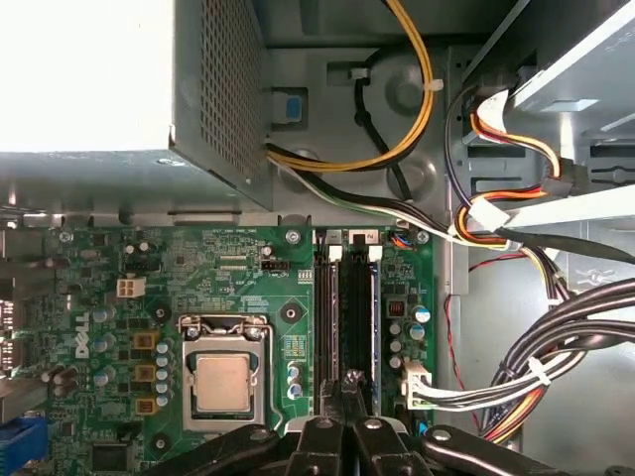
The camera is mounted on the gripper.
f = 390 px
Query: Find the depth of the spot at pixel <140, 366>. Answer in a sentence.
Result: Its depth is about 21.7 centimeters.
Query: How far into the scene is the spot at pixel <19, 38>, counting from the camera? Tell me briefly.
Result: Roughly 8.3 centimeters.
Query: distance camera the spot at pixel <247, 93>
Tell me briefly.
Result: 16.4 centimeters from the camera.
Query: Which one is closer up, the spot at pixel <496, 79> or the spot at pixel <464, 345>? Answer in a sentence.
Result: That's the spot at pixel <496, 79>.
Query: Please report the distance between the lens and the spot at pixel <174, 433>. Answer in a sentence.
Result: I'd say 22.2 centimeters.
